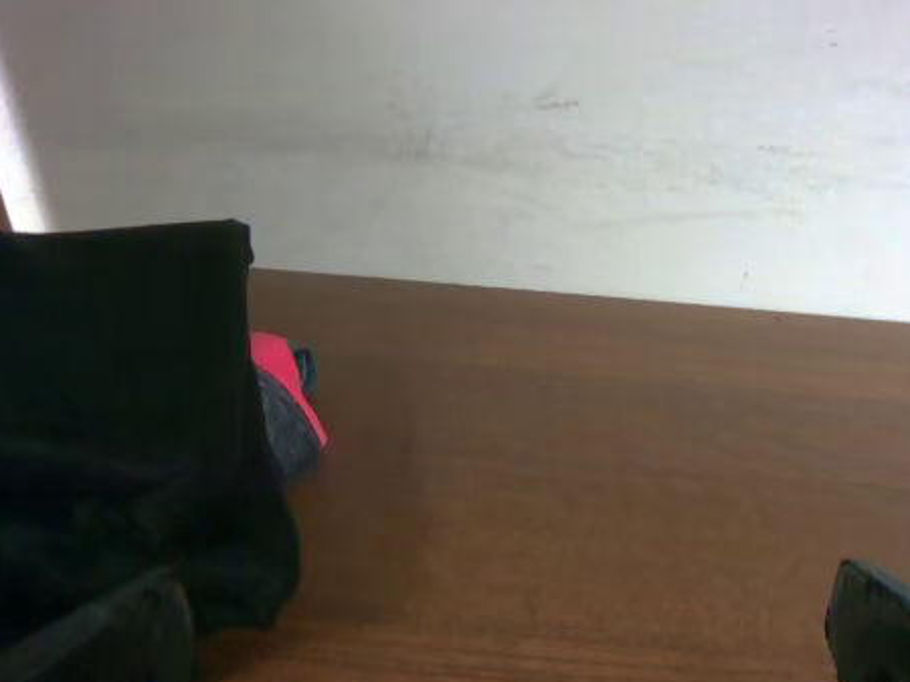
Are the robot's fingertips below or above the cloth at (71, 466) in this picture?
below
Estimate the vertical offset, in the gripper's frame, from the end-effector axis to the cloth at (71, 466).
down by 0.058 metres
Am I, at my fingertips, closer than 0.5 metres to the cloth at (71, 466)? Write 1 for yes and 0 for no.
1
